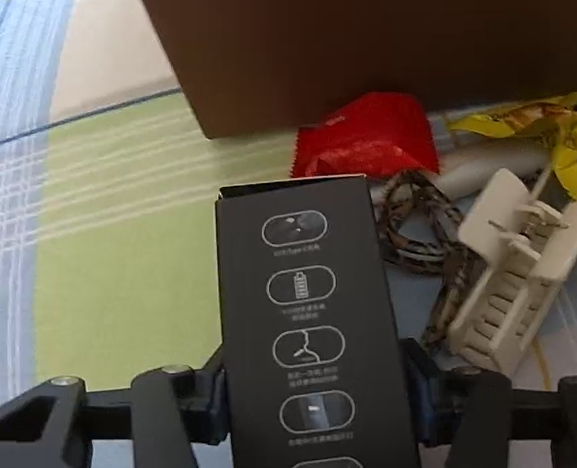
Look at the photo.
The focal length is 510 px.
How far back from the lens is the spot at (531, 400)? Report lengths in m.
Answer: Approximately 0.088 metres.
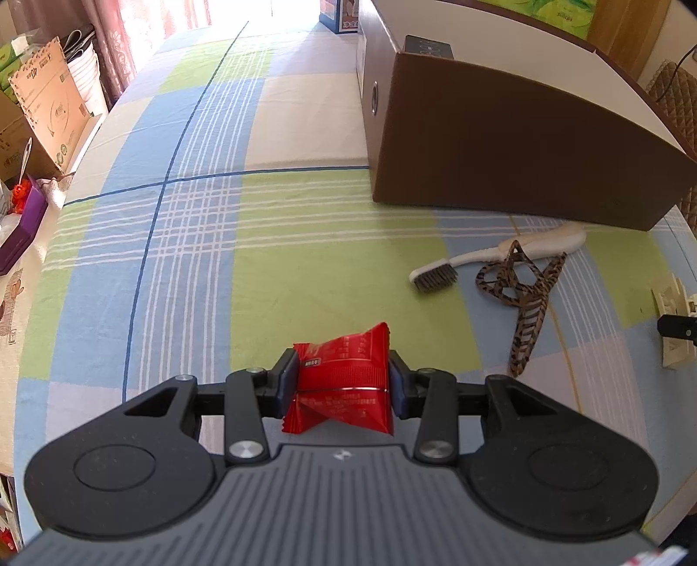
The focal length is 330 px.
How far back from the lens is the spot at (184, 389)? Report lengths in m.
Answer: Approximately 0.083 metres.
